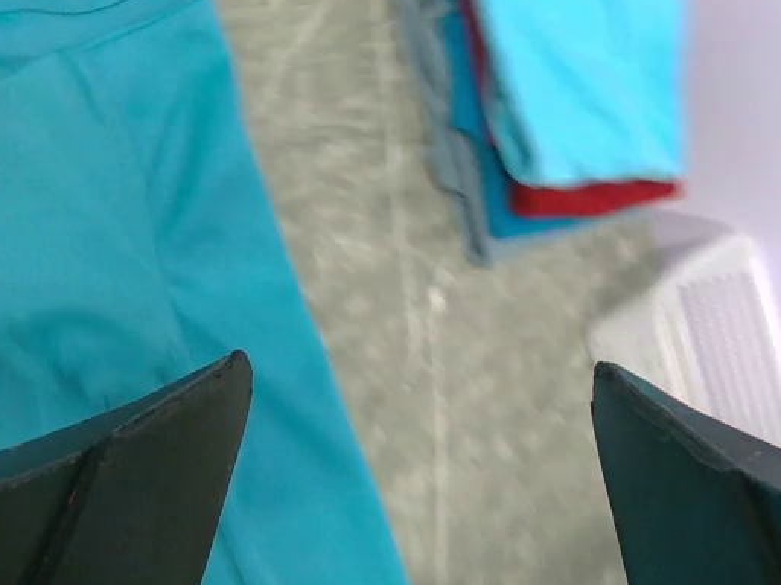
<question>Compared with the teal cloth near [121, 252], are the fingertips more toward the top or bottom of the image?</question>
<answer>bottom</answer>
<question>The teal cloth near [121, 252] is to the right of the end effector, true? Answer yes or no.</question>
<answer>no</answer>
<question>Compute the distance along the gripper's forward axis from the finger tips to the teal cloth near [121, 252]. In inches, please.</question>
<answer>5.4 in</answer>
